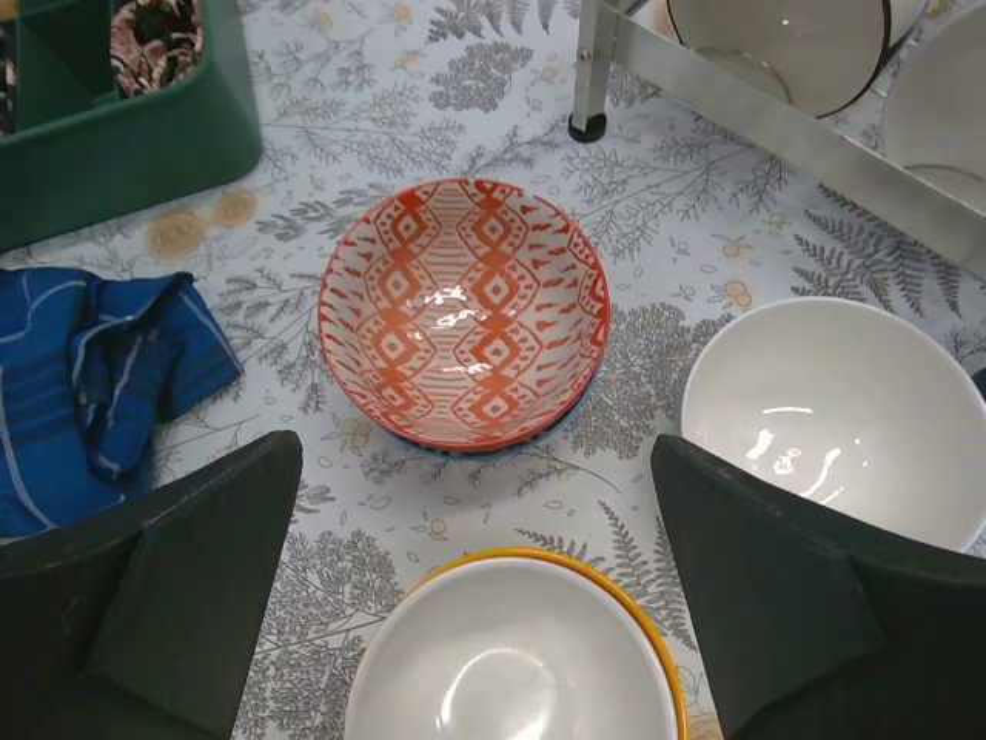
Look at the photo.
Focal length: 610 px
* **the red-white patterned bowl at x=464, y=307 est. width:** 117 mm.
* **the rack leg observed depth:** 294 mm.
* **the white bowl at x=512, y=648 depth estimate:** 263 mm.
